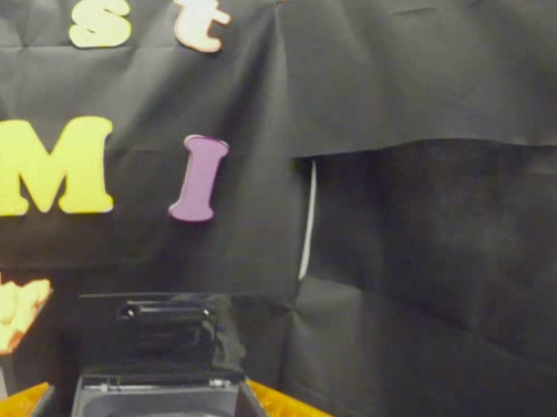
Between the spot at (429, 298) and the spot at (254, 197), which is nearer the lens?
Going with the spot at (429, 298).
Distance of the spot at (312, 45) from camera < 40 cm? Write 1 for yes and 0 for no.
0
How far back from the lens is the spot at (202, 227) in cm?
113.4 cm.
